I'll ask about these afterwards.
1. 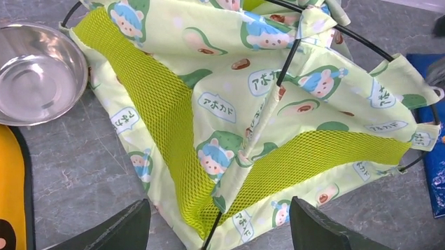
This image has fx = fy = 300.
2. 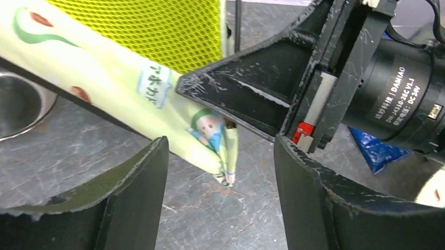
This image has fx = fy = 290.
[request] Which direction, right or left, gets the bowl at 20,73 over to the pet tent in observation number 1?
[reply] Right
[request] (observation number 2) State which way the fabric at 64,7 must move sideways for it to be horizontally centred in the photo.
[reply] Right
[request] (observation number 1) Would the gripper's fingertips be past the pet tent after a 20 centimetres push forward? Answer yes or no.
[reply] Yes
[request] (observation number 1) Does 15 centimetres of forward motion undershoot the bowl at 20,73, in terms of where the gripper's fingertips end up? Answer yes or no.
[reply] Yes
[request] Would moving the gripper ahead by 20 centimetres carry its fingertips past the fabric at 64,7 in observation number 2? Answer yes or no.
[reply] Yes
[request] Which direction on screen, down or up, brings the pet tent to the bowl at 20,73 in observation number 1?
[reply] Up
